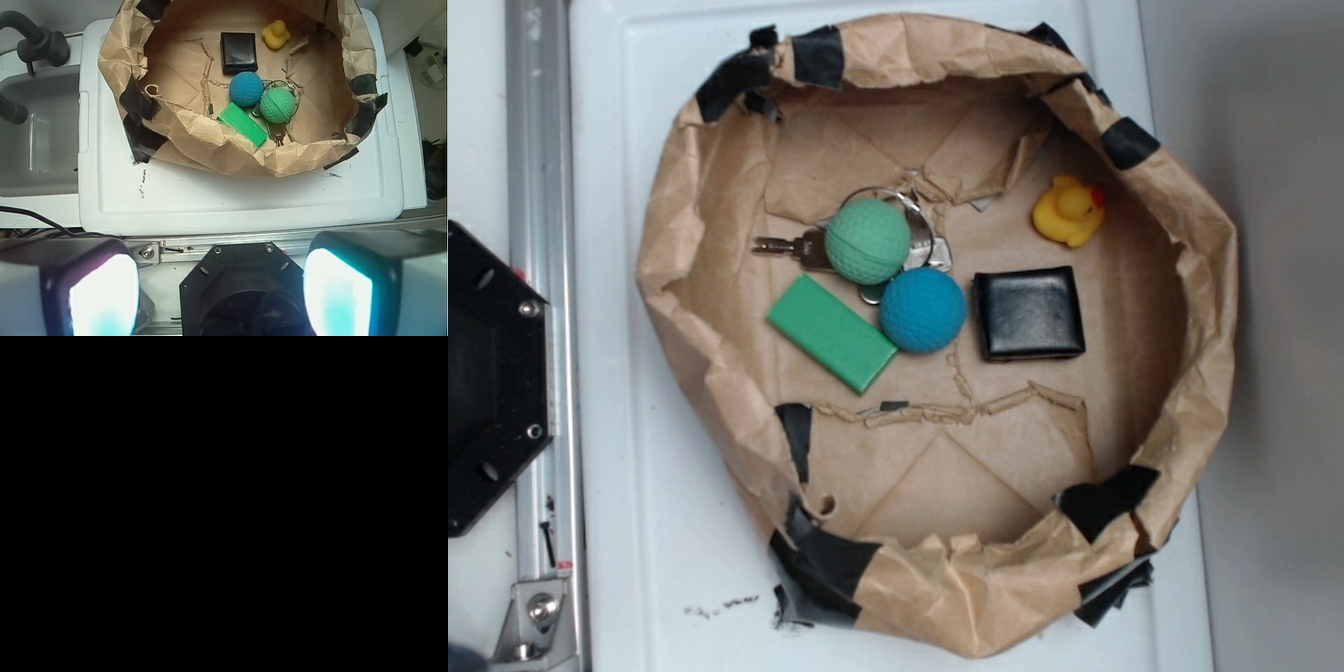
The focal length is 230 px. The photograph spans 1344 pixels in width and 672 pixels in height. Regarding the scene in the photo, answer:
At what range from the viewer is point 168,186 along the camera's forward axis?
0.30 meters

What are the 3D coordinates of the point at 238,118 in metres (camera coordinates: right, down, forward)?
(0.032, -0.065, 0.287)

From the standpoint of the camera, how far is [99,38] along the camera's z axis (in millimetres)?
334

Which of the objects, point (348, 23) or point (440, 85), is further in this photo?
point (440, 85)

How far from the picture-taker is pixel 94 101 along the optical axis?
0.32m

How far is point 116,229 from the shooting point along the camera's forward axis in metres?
0.30

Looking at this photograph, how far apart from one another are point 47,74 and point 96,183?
0.748ft

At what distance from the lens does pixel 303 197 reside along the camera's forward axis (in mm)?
297

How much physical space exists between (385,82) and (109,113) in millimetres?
390

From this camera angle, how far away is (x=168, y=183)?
30.5cm

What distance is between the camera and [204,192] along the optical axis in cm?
30.1

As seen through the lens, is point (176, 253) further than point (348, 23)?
Yes

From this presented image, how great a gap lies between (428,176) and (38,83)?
2.075ft

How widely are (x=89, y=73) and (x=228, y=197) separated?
0.27 metres

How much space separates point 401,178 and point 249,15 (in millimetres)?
305

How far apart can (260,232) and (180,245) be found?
0.344 feet

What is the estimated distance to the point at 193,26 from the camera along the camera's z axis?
312mm

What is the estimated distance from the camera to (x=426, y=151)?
298mm

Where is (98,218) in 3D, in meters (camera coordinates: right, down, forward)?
(-0.154, 0.064, 0.306)

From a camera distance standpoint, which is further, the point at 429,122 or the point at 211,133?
the point at 429,122

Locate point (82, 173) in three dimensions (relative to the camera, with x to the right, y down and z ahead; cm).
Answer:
(-18.1, 0.3, 31.4)
